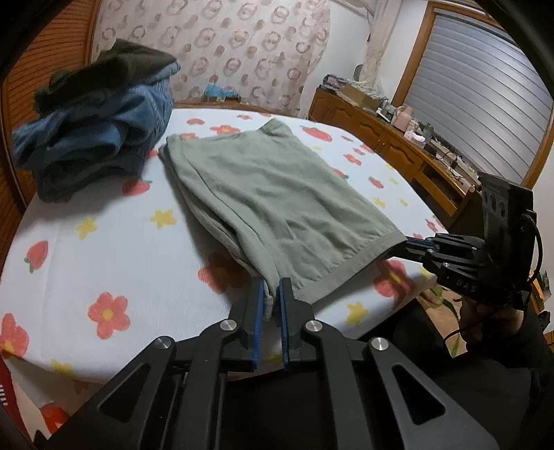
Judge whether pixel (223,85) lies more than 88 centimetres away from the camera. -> yes
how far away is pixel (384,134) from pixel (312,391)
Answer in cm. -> Estimated: 167.1 centimetres.
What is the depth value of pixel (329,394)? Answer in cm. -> The camera is 4.7 centimetres from pixel (329,394).
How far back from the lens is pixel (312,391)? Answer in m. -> I'd say 0.145 metres.
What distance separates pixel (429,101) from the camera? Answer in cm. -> Its depth is about 121.7 centimetres.
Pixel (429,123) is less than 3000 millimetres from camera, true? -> yes
